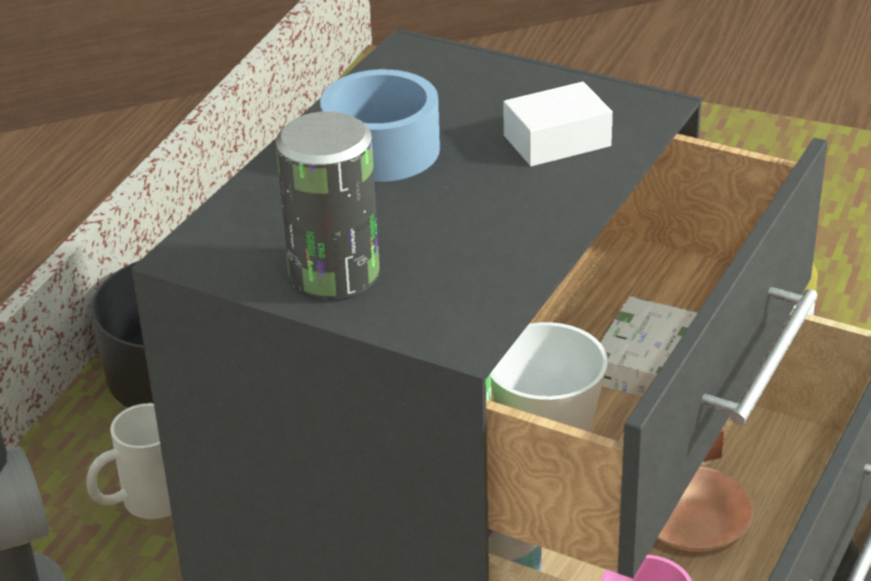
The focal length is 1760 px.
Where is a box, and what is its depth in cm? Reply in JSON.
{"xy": [557, 123], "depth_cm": 138.0}
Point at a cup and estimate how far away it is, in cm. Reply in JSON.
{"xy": [552, 373], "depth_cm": 135.1}
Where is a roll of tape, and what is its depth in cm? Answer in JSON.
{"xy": [391, 103], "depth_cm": 143.6}
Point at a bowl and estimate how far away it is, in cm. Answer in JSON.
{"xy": [709, 513], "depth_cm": 148.7}
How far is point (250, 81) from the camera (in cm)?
217.1
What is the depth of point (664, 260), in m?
1.535
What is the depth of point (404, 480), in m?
1.279
